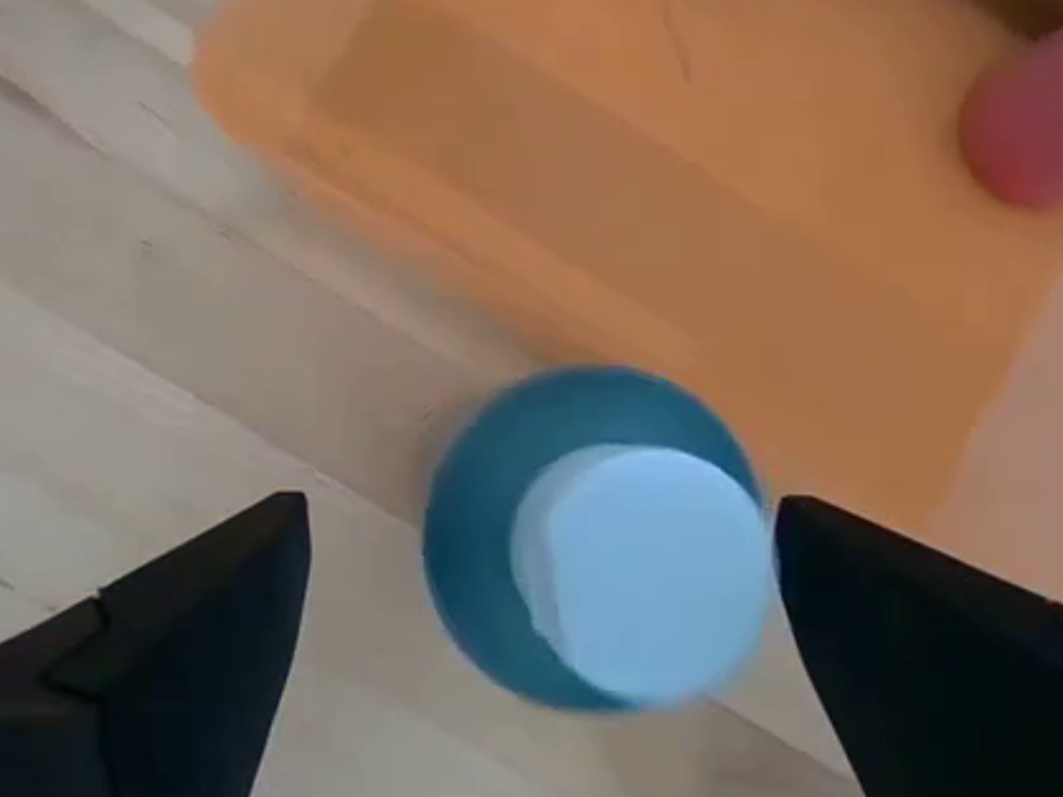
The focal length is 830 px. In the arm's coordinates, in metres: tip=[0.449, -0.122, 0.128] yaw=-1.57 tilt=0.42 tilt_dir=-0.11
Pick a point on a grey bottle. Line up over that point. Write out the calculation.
Grey bottle: at (643, 562)
Where the gripper would land: (552, 531)
Gap right in the image: about 0.007 m
Gap up in the image: about 0.000 m
Image right, in the arm's axes = (cos(yaw), sin(yaw)) = (cos(-1.57), sin(-1.57)) = (0.001, -1.000)
Image up, in the arm's axes = (-sin(yaw), cos(yaw)) = (1.000, 0.001)
Move = gap right * image right + gap up * image up = 0.007 * (0.001, -1.000) + 0.000 * (1.000, 0.001) = (0.000, -0.007) m
New position = tip + move = (0.449, -0.122) + (0.000, -0.007) = (0.449, -0.129) m
Length of the move = sqrt(0.000^2 + (-0.007)^2) = 0.007 m
Lined up to begin with (within 0.02 m)? 0.007 < 0.02, so yes
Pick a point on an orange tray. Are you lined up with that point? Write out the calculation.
Orange tray: at (630, 145)
Where the gripper would land: (552, 531)
Gap right in the image: about 0.046 m
Gap up in the image: about 0.104 m
Image right, in the arm's axes = (cos(yaw), sin(yaw)) = (cos(-1.57), sin(-1.57)) = (0.001, -1.000)
Image up, in the arm's axes = (-sin(yaw), cos(yaw)) = (1.000, 0.001)
Move = gap right * image right + gap up * image up = 0.046 * (0.001, -1.000) + 0.104 * (1.000, 0.001) = (0.104, -0.046) m
New position = tip + move = (0.449, -0.122) + (0.104, -0.046) = (0.553, -0.168) m
Length of the move = sqrt(0.104^2 + (-0.046)^2) = 0.114 m
Lined up (within 0.02 m)? 0.114 >= 0.02, so no
